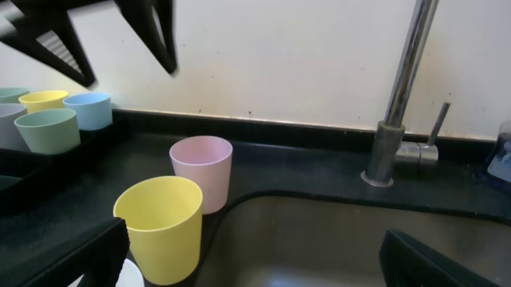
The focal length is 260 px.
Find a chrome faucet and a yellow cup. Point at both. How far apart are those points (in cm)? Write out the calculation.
Chrome faucet: pixel (391, 150), depth: about 36.9 cm
Yellow cup: pixel (158, 206), depth: about 26.8 cm
Difference in the image plane: about 29.8 cm
Depth difference = 36.9 - 26.8 = 10.1 cm
Distance = sqrt(difference in the image plane^2 + depth difference^2) = sqrt(29.8^2 + 10.1^2) = 31.5 cm
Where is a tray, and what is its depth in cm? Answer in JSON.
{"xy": [36, 174], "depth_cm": 34.1}
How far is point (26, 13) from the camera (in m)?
0.197
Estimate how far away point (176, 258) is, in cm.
22.9
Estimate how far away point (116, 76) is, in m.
0.512
